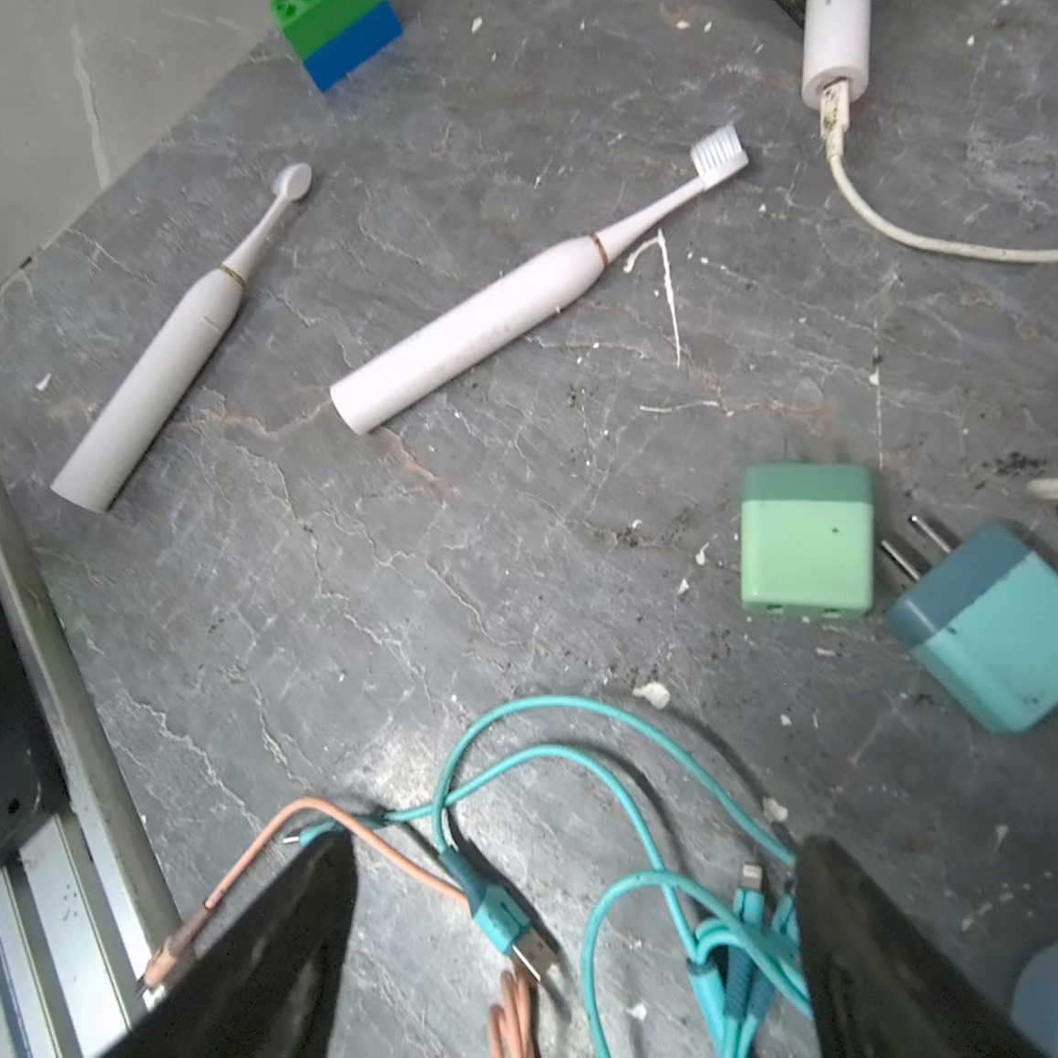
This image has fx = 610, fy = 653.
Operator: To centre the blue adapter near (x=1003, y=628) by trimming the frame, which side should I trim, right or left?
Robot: left
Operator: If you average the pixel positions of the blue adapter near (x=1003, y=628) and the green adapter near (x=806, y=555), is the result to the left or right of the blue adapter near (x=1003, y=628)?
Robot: left
